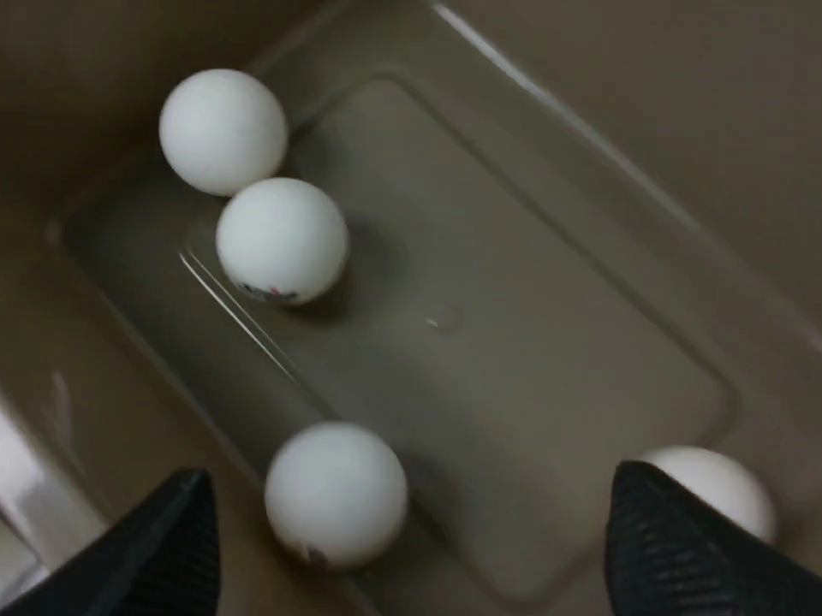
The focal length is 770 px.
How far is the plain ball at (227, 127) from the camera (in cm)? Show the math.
Actual size ≈ 4.1 cm
Edges: (166, 158), (278, 102)
Size in pixels = √((278 - 166)² + (158 - 102)²) = 125 px
Depth = focal length × actual size / size in pixels = 770 × 4.1 / 125 = 25.3 cm
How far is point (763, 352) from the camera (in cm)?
26.0
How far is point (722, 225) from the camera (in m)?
0.265
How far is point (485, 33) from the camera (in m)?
0.290
